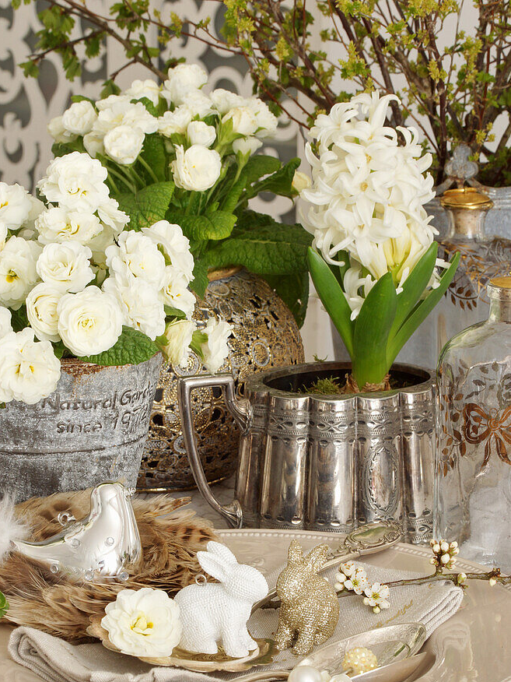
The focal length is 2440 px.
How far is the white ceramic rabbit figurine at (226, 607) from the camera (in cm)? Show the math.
Edge pixels: (213, 540), (213, 654)
Physical size across the line of sight ≈ 4.9 cm
Size in the image = 654 − 540 = 114 px
Distance from the camera = focal length × physical size / size in the image = 2440 × 4.9 / 114 = 104.9 cm
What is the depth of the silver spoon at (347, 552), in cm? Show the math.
Edge pixels: (254, 604), (401, 534)
Physical size across the line of sight ≈ 7.7 cm
Size in the image = √((401 − 254)² + (604 − 534)²) = 163 px
Distance from the camera = focal length × physical size / size in the image = 2440 × 7.7 / 163 = 115.3 cm
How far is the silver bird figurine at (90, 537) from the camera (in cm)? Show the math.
Edge pixels: (13, 543), (141, 544)
Physical size across the line of sight ≈ 5.8 cm
Size in the image = √((141 − 13)² + (544 − 543)²) = 128 px
Distance from the camera = focal length × physical size / size in the image = 2440 × 5.8 / 128 = 110.6 cm
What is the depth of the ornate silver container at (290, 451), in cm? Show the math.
Edge pixels: (186, 451), (435, 451)
Physical size across the line of sight ≈ 12.3 cm
Size in the image = 435 − 186 = 249 px
Distance from the camera = focal length × physical size / size in the image = 2440 × 12.3 / 249 = 120.5 cm
